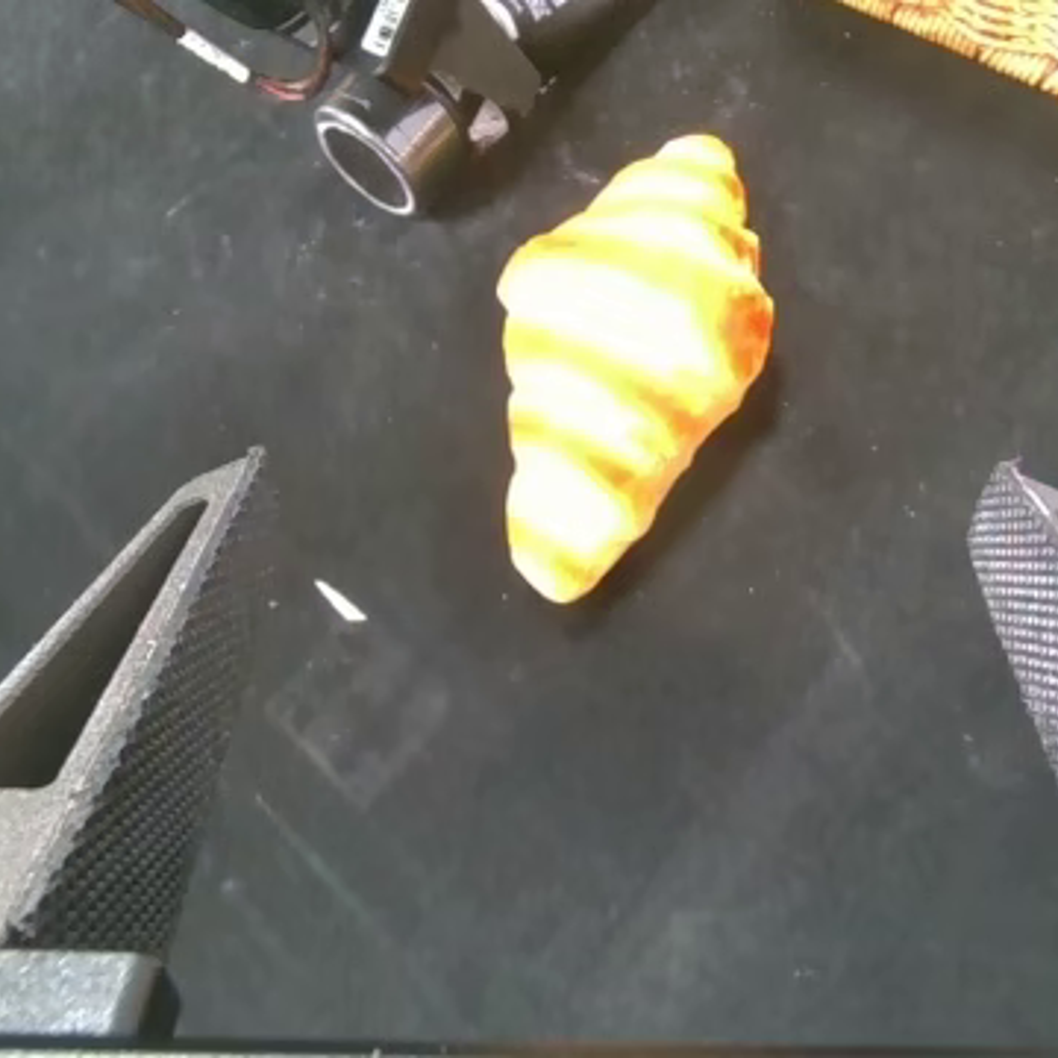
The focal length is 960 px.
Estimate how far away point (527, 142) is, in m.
0.347
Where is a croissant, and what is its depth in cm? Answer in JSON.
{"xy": [630, 371], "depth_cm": 26.9}
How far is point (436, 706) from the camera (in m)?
0.300
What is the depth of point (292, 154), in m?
0.373
